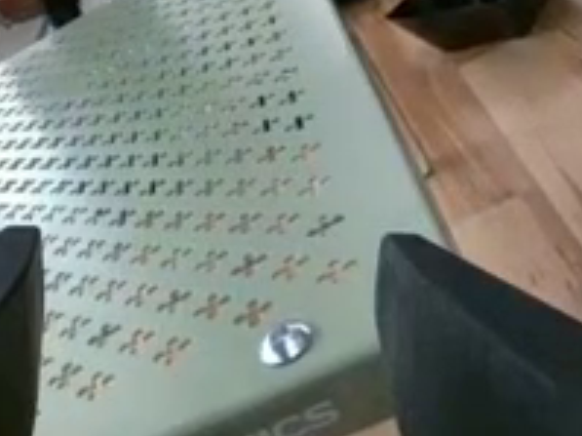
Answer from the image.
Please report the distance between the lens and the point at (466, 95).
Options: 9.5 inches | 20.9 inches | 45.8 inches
20.9 inches

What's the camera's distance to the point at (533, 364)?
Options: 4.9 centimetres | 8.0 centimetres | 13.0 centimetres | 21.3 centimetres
8.0 centimetres

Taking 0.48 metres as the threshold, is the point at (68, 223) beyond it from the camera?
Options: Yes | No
No

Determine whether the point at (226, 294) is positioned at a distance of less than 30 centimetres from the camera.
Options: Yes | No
Yes

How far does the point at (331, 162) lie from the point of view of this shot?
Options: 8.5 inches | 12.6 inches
8.5 inches

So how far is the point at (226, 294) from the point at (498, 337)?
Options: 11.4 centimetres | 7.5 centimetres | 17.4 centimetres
11.4 centimetres

